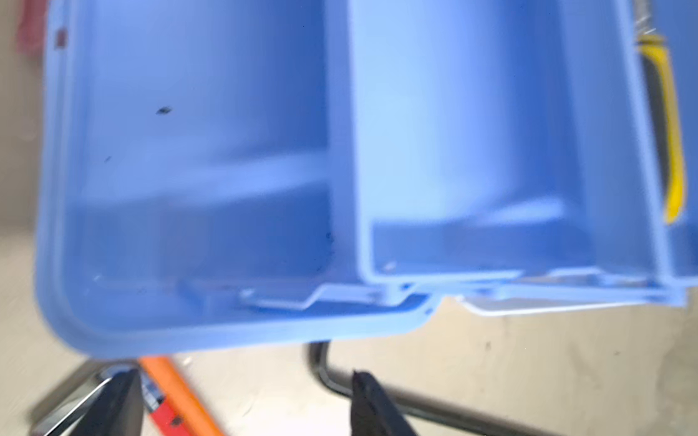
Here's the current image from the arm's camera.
> Range to the surface at <568, 14>?
6.7 inches
> depth of the surface at <676, 40>
7.9 inches
> Given 9 inches, is the surface at <622, 274> nearer the camera than that? Yes or no?
Yes
> which of the surface at <484, 405> and the surface at <160, 176> does the camera see from farther away
The surface at <484, 405>
> How far is the surface at <561, 360> to the surface at <160, 176>?
11.2 inches
> What is the distance between the camera and the surface at <561, 360>?
13.1 inches
> Camera-to-surface at <180, 357> range?
7.8 inches
> How far apart, point to point, are the surface at <568, 14> and the surface at <676, 40>?
2.3 inches
